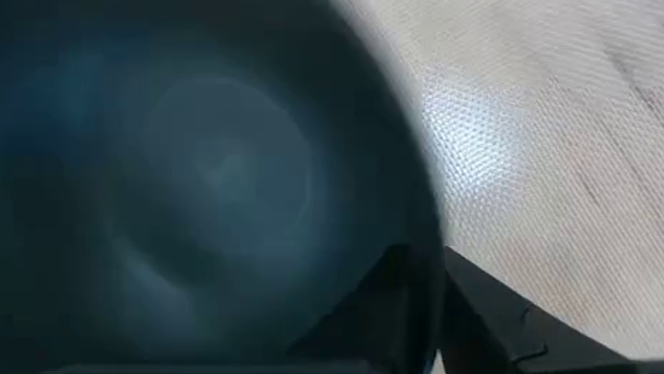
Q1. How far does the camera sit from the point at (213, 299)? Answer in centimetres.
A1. approx. 15.0cm

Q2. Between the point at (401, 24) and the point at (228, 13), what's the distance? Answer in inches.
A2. approx. 2.5in

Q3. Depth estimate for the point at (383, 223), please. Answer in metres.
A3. approx. 0.139m

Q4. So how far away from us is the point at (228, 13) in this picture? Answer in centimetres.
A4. approx. 14.7cm

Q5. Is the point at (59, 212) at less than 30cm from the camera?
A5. yes

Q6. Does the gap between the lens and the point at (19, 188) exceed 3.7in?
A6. yes

